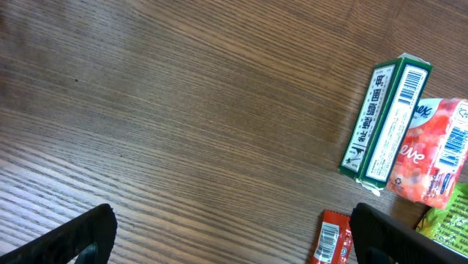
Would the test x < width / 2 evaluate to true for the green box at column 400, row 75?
no
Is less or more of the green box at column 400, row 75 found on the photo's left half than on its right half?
less
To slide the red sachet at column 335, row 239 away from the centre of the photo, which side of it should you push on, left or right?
left
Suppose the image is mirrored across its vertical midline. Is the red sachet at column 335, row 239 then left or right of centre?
left
